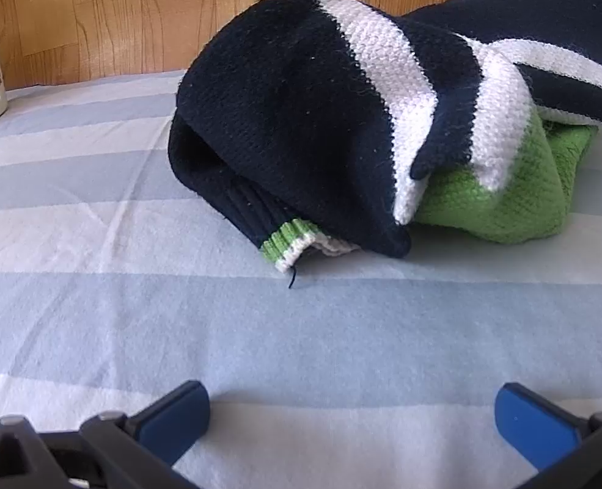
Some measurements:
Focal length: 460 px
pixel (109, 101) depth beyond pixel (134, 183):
5.1 inches.
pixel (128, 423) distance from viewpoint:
3.9 inches.
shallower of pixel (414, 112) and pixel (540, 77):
Pixel (414, 112).
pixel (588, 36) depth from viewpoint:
9.5 inches.
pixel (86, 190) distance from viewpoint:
11.3 inches.
